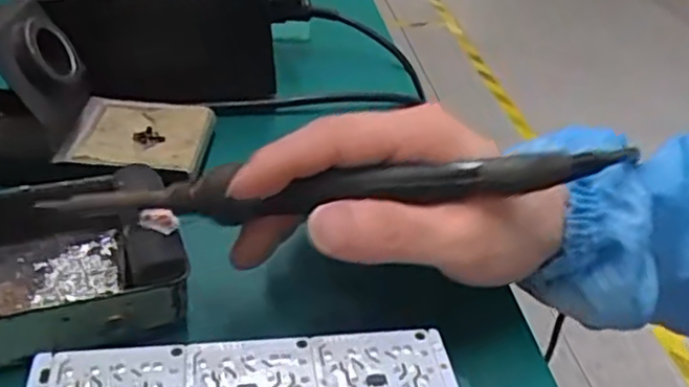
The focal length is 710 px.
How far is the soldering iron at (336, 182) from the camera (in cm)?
26.4
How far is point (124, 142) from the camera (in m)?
0.37
